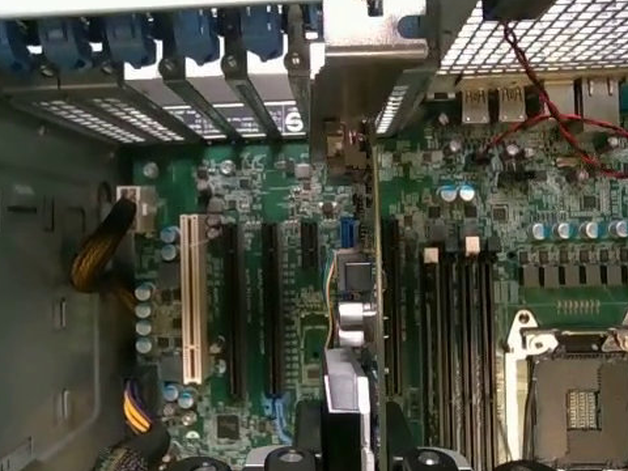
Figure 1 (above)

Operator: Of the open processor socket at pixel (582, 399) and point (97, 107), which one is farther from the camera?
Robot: open processor socket at pixel (582, 399)
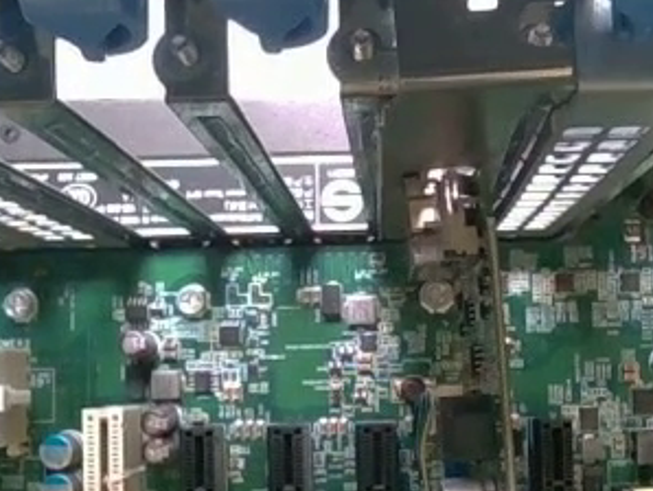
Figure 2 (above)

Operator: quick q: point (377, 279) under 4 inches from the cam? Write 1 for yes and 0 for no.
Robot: 0
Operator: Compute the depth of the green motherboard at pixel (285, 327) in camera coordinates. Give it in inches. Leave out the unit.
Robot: 8.2
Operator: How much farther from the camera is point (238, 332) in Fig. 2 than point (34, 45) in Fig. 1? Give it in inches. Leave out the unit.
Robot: 1.8
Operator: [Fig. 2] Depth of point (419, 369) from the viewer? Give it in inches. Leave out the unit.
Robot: 8.0
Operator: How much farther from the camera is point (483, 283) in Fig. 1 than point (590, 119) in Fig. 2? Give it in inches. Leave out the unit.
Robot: 6.0
